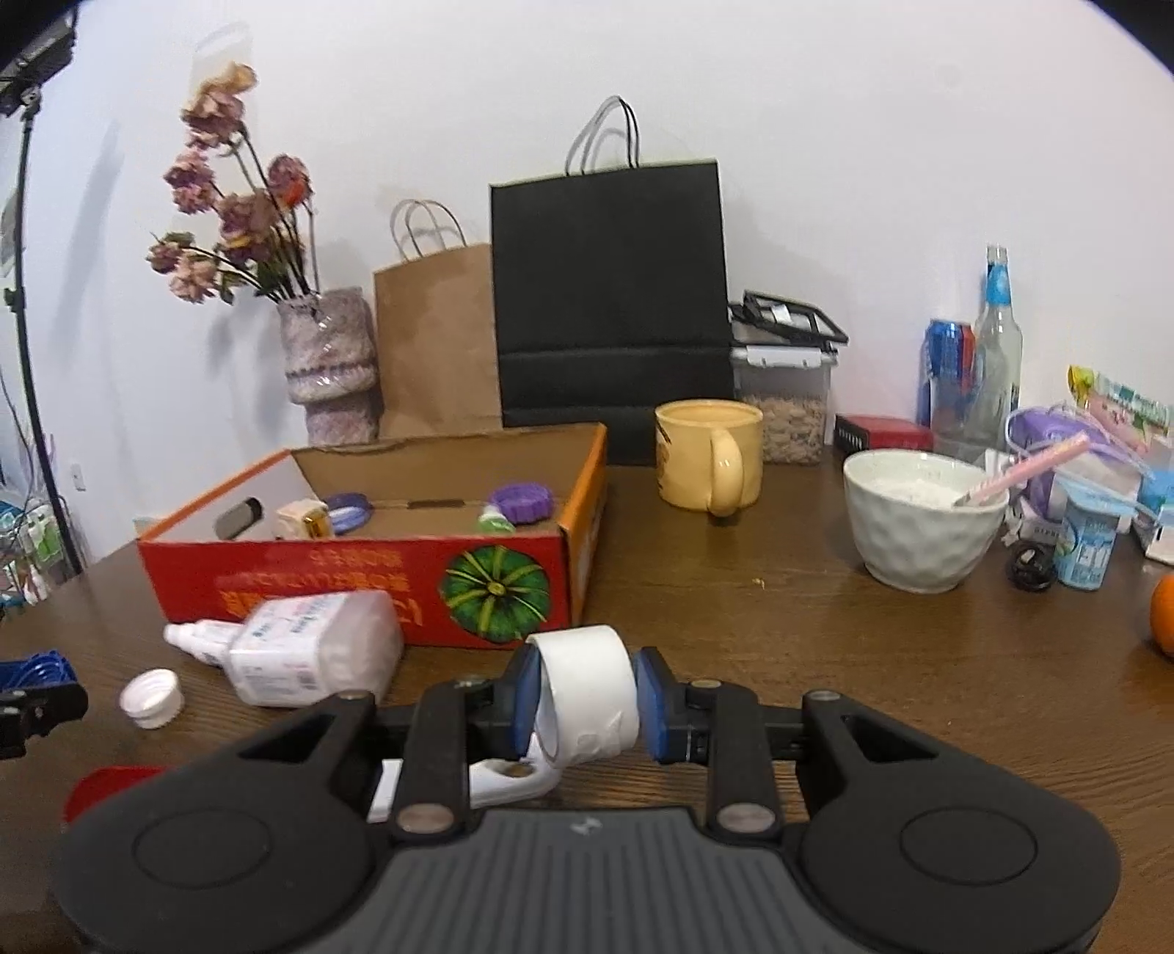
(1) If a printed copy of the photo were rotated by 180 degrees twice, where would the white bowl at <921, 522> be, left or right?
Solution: right
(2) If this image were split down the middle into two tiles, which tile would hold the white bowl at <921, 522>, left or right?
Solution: right
